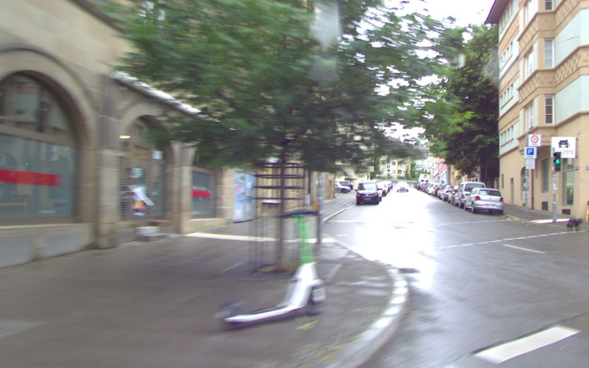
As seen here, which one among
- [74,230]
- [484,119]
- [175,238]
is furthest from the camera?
[484,119]

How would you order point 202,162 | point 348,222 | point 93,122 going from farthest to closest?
point 348,222 → point 93,122 → point 202,162

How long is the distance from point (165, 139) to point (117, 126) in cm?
423

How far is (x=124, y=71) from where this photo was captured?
615 centimetres

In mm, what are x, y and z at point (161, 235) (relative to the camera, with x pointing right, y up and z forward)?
(-3351, -1264, 11400)

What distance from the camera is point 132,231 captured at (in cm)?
1075

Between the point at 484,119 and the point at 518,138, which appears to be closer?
the point at 518,138

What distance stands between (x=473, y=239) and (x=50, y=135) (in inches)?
439

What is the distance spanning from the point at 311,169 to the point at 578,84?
19.9 m

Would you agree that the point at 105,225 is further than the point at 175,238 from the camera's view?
No

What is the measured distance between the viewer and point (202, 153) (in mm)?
8237

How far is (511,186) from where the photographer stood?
34.7m

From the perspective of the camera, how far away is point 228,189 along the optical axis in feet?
54.7

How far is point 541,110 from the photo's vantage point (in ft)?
80.9

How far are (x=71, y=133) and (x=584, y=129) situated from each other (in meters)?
22.0

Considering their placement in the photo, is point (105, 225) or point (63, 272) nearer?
point (63, 272)

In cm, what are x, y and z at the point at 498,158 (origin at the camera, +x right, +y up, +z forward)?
(1829, 223, 3909)

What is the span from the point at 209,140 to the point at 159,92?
104cm

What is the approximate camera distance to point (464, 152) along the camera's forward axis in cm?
4366

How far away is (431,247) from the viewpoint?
11.5m

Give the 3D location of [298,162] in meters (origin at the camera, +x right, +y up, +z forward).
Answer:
(0.08, 0.35, 7.55)

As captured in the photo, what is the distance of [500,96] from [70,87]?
124ft

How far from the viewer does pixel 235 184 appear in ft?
57.4
